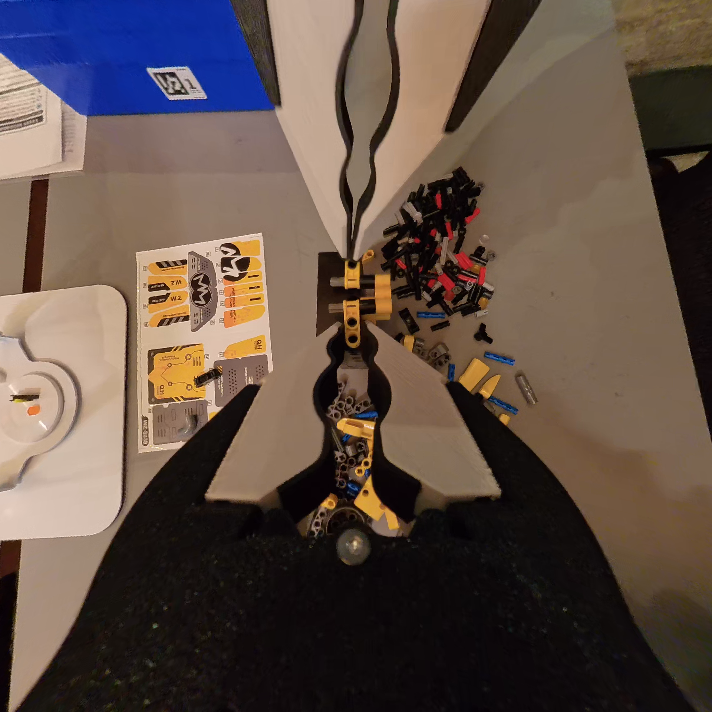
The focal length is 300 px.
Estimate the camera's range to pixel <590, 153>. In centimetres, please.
Roughly 26.9 cm from the viewpoint.
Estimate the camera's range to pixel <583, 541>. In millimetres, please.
Depth: 56 mm.
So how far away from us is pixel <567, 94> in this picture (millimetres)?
About 278 mm.
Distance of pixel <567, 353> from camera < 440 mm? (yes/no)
Yes.
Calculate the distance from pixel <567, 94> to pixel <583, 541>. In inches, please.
Looks like 15.2 in.
